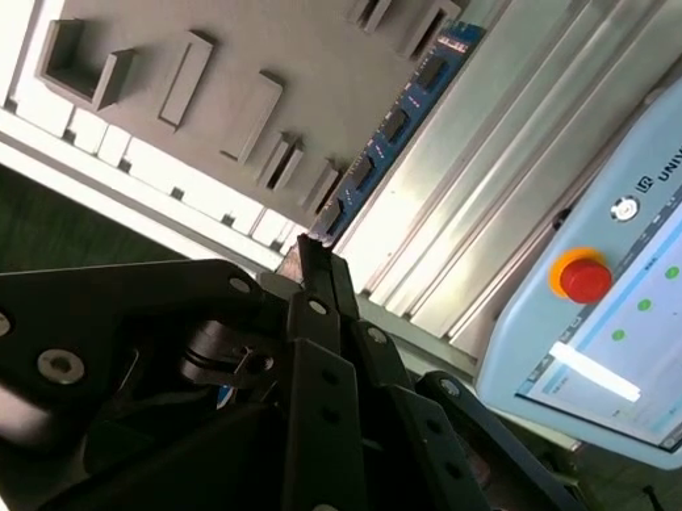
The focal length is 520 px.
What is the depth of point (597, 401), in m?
0.411
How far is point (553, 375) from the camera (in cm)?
39.8
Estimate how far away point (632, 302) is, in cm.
36.8
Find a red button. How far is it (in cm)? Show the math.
Position in the image: (585, 279)
Opposite edges: (586, 259), (586, 302)
Apparent span = 302 − 259 = 43 px
Physical span ≈ 2.9 cm
Distance from the camera = focal length × physical span ÷ apparent span = 520 × 2.9 ÷ 43 = 35.1 cm
